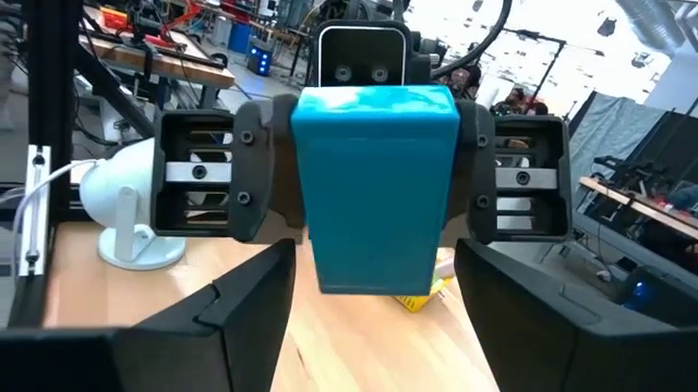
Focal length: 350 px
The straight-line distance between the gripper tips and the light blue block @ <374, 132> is 4.2 cm.
